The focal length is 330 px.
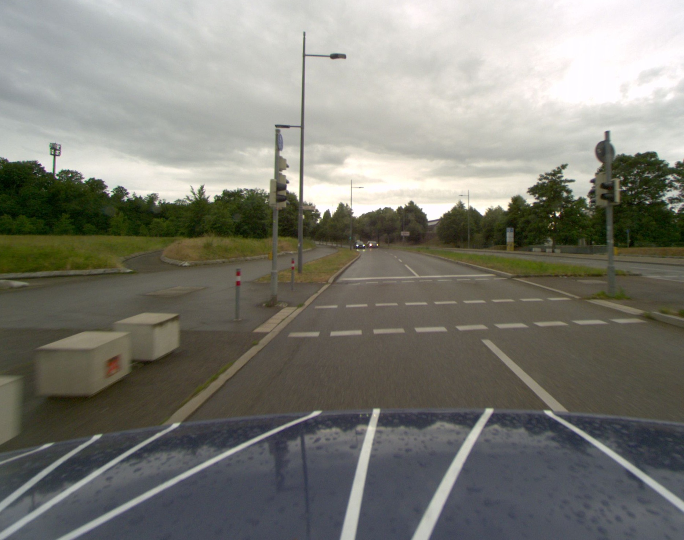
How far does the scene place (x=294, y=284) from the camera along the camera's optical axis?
12404 mm

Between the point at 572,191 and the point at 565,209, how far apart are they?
257cm

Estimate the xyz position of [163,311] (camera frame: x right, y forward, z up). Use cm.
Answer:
(-383, 791, -88)

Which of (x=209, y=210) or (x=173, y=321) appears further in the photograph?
(x=209, y=210)

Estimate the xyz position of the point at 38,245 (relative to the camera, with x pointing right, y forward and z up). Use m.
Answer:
(-13.85, 17.07, 1.22)

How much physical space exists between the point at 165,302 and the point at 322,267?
32.4 feet

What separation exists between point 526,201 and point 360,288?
51.4 meters

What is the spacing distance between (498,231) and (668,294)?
4815cm

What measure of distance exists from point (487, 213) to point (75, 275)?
67505 millimetres

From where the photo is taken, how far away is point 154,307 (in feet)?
27.6

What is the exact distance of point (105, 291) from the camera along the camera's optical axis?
10625 millimetres

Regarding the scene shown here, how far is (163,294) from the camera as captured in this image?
10085mm

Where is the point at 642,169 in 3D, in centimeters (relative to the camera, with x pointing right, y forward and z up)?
(3991, 3916, 1319)

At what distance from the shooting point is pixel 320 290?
11.0m

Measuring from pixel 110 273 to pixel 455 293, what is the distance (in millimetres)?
12982

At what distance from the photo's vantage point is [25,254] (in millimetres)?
14373

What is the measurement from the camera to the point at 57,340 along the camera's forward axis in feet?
19.6

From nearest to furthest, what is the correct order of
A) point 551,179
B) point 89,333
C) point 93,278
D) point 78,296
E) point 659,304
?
point 89,333, point 659,304, point 78,296, point 93,278, point 551,179

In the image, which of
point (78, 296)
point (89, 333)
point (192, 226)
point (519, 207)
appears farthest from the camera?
point (192, 226)

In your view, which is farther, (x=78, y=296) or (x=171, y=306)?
(x=78, y=296)

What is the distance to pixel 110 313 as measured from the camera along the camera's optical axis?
781cm

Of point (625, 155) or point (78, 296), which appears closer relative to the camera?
point (78, 296)

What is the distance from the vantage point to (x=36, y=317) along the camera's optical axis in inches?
294
